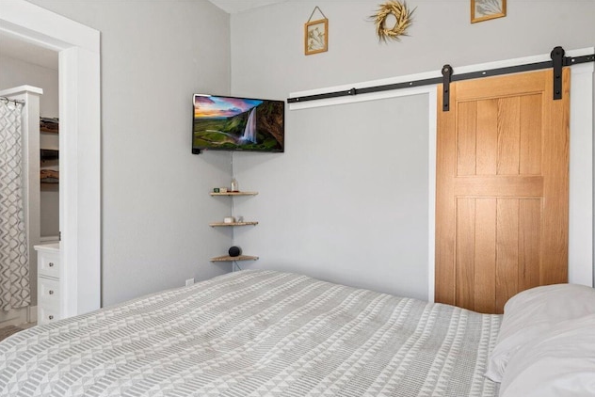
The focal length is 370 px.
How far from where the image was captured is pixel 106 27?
7.46 feet

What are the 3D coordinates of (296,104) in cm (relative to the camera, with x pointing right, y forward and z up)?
(-1, 300, 76)

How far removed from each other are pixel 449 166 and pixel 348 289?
1052 millimetres

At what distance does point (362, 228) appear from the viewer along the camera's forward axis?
2754 millimetres

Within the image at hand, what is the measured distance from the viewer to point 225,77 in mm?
3222

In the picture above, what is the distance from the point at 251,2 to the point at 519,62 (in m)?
2.07

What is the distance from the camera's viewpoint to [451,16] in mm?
2427

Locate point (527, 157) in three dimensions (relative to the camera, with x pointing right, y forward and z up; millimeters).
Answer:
(1364, 2200, 242)

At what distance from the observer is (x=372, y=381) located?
1124mm

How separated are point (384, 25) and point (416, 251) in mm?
1606

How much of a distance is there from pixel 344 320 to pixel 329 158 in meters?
1.51

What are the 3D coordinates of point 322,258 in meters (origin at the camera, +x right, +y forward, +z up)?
(0.20, 2.92, -0.47)

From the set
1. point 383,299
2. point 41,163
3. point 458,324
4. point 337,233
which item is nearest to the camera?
point 458,324

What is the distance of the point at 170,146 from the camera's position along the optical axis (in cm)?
272

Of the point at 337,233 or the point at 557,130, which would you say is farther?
the point at 337,233

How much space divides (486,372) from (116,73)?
247 centimetres

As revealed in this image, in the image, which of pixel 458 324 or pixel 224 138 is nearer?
pixel 458 324

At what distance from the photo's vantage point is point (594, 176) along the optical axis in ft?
6.79

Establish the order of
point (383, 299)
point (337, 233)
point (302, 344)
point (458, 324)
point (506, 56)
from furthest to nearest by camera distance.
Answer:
point (337, 233)
point (506, 56)
point (383, 299)
point (458, 324)
point (302, 344)

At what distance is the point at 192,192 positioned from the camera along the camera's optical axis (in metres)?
2.92

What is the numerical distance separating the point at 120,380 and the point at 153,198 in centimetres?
169

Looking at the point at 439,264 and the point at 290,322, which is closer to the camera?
the point at 290,322

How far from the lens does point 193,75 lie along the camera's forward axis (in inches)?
114
